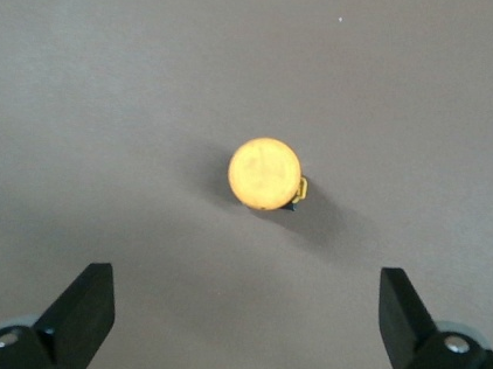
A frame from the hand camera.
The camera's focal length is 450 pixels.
Determine the lateral and vertical displacement of the end effector required to align it with the round cap in the gripper's own frame. Measure in cm.
Answer: 0.5 centimetres to the right, 3.5 centimetres up
Does the TCP fall short of the round cap after 3 centimetres along its heading? (Y/N)
Answer: Y
